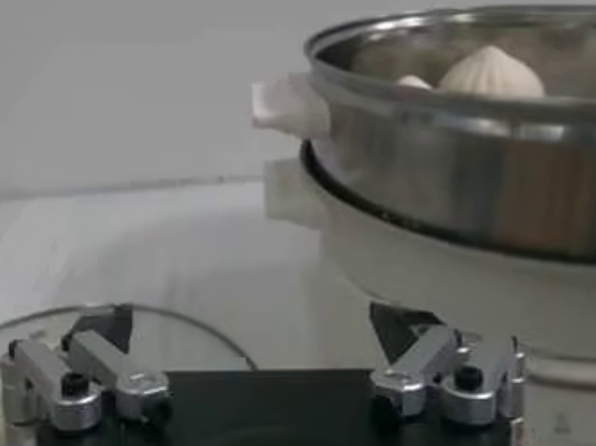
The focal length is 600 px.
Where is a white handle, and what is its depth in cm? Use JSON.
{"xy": [291, 109], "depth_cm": 34.4}
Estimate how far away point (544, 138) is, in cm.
24.5
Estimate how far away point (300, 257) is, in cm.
56.7
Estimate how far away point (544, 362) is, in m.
0.289
